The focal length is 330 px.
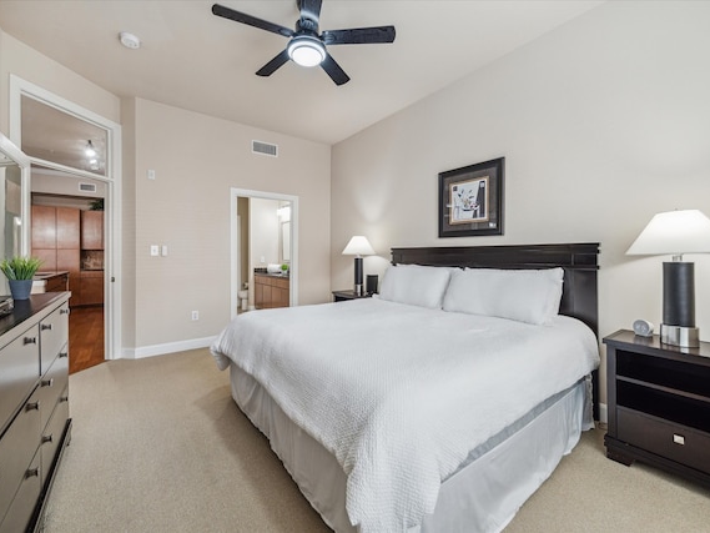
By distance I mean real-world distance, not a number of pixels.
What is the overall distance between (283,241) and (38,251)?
192 inches

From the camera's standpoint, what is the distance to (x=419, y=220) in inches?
153

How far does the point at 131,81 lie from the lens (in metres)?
3.32

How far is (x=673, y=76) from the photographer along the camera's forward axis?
2162 mm

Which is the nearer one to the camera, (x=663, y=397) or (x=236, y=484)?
(x=236, y=484)

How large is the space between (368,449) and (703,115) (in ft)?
9.05

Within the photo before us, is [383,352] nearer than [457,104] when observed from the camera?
Yes

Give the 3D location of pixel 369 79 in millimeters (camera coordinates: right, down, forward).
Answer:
(146, -1897, 3317)

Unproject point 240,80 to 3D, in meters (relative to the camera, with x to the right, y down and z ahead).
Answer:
(-1.19, -1.91, 3.31)

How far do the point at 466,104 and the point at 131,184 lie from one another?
378 cm

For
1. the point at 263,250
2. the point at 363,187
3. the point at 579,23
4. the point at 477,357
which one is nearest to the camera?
the point at 477,357

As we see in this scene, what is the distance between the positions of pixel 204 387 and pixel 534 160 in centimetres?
356

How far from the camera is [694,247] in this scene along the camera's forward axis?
5.83 feet

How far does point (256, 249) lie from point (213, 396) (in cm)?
468

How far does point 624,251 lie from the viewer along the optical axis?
236cm

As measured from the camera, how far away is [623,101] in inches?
92.8

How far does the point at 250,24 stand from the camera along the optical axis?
209 centimetres

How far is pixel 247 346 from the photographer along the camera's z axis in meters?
2.16

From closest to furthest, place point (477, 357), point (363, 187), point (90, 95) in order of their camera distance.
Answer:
point (477, 357), point (90, 95), point (363, 187)

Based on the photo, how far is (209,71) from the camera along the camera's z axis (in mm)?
3154

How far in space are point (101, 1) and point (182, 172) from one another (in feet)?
6.24

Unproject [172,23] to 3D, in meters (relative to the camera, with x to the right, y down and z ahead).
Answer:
(-1.42, -1.89, 2.49)

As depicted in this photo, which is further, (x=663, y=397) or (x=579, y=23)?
(x=579, y=23)
